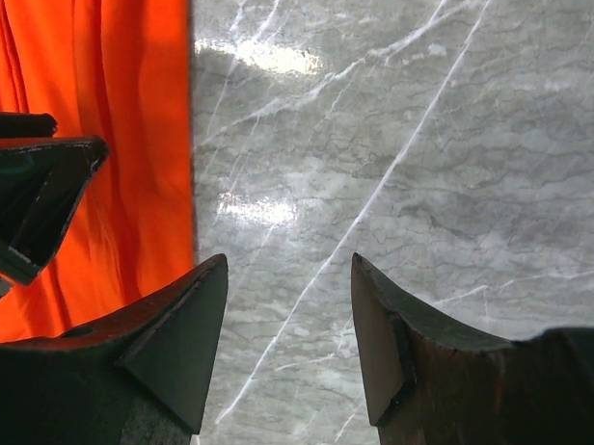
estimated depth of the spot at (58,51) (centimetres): 23.0
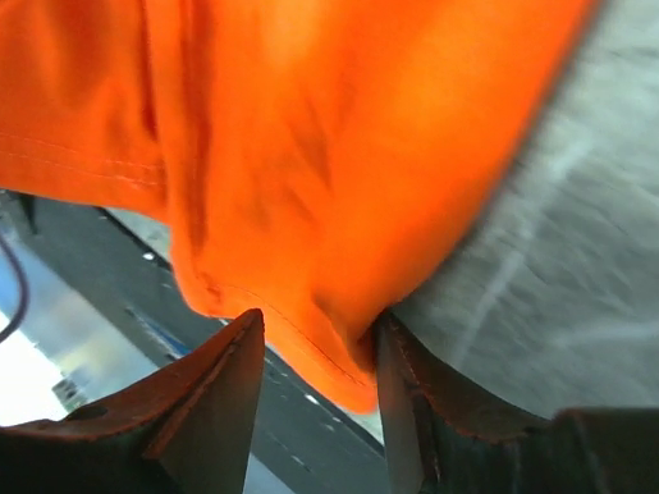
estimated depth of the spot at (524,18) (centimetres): 7.8
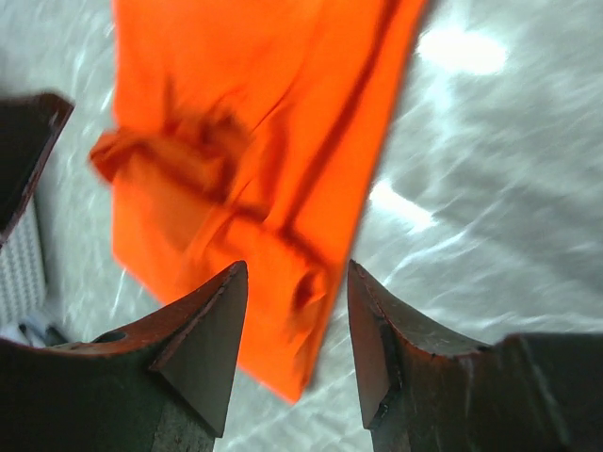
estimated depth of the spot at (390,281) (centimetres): 20.7
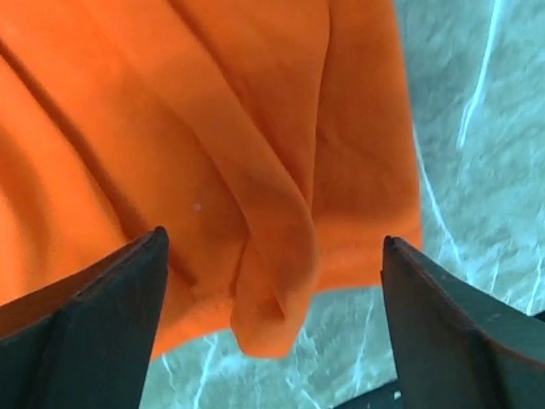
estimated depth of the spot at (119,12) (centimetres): 14.4
